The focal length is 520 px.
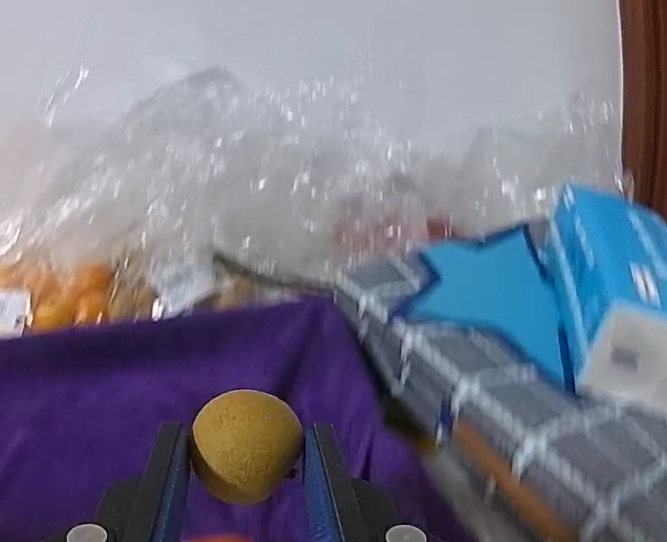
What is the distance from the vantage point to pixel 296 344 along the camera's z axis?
30.8cm

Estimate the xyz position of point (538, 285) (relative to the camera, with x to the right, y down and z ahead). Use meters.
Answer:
(0.139, 0.008, 0.335)

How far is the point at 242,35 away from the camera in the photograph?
0.422 meters

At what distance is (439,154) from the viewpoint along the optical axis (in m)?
0.456

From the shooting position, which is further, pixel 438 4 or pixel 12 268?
pixel 438 4

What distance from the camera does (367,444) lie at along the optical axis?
221 millimetres

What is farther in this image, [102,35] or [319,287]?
[102,35]

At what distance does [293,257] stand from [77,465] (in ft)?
0.692

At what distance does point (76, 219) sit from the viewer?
41.2 cm

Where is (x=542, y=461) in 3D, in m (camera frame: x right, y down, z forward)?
(0.087, 0.074, 0.191)

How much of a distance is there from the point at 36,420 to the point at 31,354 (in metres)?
0.052

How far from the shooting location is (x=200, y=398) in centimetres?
29.3

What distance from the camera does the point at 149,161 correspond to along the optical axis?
421 mm

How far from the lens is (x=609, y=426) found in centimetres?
22.1

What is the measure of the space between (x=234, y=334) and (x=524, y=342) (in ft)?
0.573

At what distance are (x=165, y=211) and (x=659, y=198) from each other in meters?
0.523

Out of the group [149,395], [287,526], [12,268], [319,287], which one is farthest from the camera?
[12,268]

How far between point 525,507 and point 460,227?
0.871 ft

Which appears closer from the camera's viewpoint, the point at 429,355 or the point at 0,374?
the point at 429,355

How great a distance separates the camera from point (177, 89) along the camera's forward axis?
42.4 cm

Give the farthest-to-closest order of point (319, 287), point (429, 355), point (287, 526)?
point (319, 287), point (429, 355), point (287, 526)

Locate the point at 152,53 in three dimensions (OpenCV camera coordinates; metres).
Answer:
(-0.152, -0.195, 0.412)

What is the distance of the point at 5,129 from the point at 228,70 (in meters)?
0.216
